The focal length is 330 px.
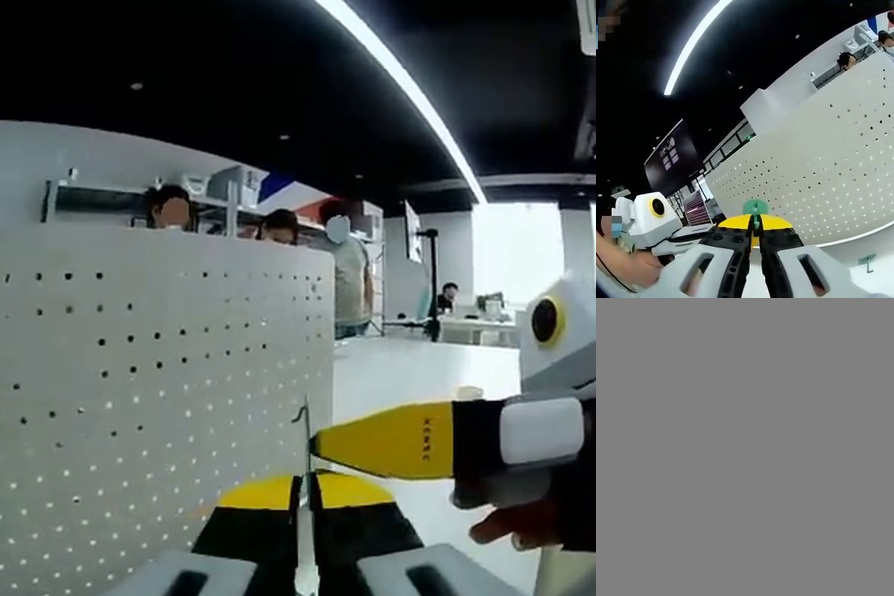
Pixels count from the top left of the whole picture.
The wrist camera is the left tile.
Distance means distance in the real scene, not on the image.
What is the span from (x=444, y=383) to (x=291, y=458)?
823mm

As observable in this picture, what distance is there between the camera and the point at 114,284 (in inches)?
8.95

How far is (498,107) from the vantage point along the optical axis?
246.4cm

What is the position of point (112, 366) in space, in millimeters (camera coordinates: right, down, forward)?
(-147, 52, 224)

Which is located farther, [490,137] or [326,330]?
[490,137]

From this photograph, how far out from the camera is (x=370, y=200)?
529.7 centimetres

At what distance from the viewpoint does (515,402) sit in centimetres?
8.7

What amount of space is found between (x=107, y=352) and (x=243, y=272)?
161mm

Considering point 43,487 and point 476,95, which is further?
point 476,95

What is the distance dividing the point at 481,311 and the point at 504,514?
3969mm

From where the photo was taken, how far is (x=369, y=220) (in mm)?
4872

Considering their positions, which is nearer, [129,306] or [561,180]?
[129,306]

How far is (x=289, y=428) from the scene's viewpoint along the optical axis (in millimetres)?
394

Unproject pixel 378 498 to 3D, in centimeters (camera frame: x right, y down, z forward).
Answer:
(2.3, 5.7, 7.8)

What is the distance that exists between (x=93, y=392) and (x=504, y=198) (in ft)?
19.56

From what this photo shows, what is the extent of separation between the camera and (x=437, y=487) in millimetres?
430

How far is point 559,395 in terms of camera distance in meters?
0.08
